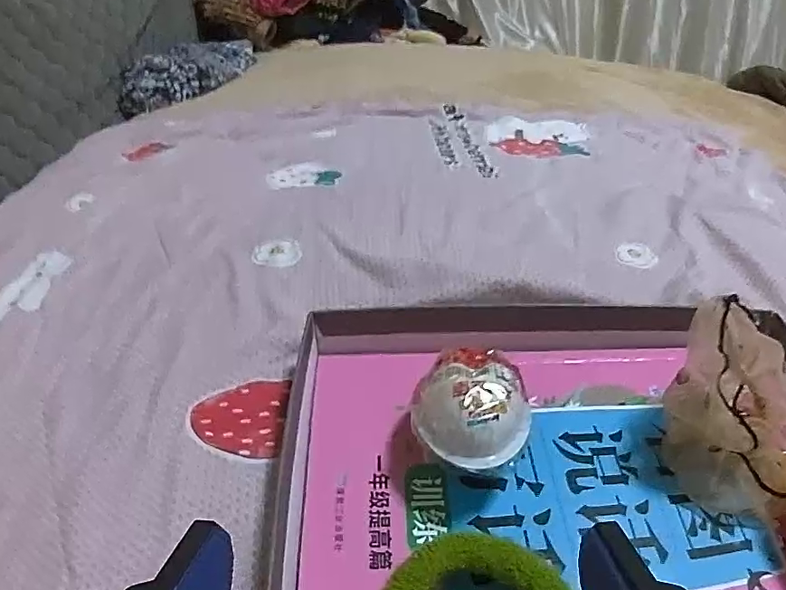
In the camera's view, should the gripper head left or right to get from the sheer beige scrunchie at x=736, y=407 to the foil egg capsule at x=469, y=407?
Left.
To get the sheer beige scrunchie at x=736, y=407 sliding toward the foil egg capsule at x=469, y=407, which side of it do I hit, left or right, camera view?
Right.
